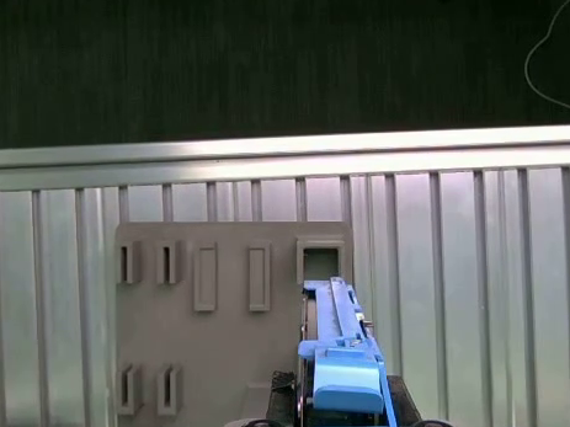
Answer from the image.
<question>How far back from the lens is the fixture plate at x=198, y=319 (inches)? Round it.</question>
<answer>17</answer>
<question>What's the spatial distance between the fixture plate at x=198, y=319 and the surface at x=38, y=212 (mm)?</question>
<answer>174</answer>
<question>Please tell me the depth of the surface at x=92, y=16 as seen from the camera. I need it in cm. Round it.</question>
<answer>126</answer>
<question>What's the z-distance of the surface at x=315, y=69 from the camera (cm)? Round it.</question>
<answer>124</answer>
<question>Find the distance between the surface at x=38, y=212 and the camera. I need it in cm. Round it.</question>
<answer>45</answer>
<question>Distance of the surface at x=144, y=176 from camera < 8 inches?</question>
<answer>no</answer>
